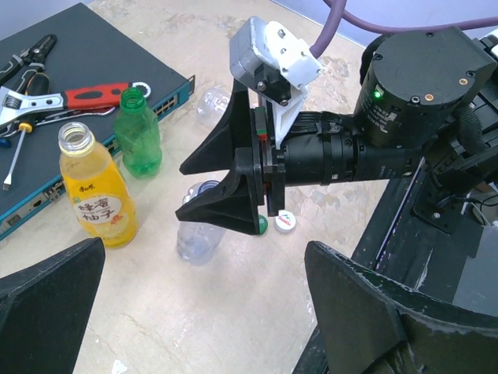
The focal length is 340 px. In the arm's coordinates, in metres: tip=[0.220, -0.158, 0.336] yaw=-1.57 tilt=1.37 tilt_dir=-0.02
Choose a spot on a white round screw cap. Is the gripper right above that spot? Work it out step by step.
White round screw cap: pixel (286, 222)
Spot straight below the gripper: (194, 339)
Error right in the picture ≈ 0.132 m
Error up in the picture ≈ 0.162 m
Picture right, in the arm's axes = (cos(yaw), sin(yaw)) = (cos(-1.57), sin(-1.57)) = (0.001, -1.000)
Picture up, in the arm's axes = (-sin(yaw), cos(yaw)) = (1.000, 0.001)
Move = error right * picture right + error up * picture up = 0.132 * (0.001, -1.000) + 0.162 * (1.000, 0.001) = (0.162, -0.132) m
New position = tip + move = (0.220, -0.158) + (0.162, -0.132) = (0.382, -0.290) m
Distance to move = sqrt(0.162^2 + (-0.132)^2) = 0.209 m
Lined up (within 0.02 m)? 0.209 >= 0.02, so no
